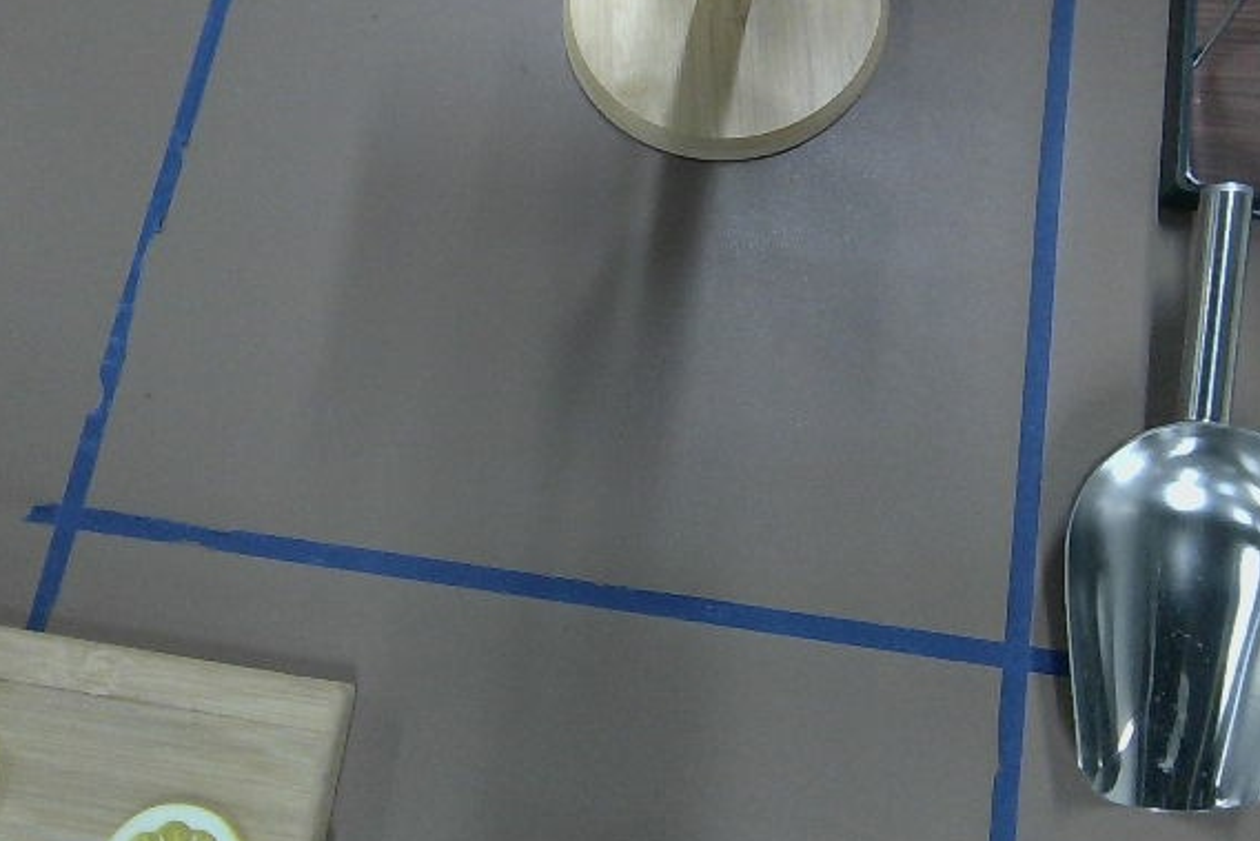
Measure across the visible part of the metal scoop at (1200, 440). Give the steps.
True size ≈ 23.1 cm
Endpoints: (1200, 207), (1200, 811)
Size in the image = 811 − 207 = 604 px
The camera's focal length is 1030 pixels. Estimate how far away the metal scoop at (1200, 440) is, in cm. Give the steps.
Depth = focal length × true size ÷ size in the image = 1030 × 23.1 ÷ 604 = 39.4 cm
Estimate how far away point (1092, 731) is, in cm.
38.7
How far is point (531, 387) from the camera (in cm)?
44.5
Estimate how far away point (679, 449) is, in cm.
43.6
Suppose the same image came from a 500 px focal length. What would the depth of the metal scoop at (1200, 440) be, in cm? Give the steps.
Depth = focal length × true size ÷ size in the image = 500 × 23.1 ÷ 604 = 19.1 cm
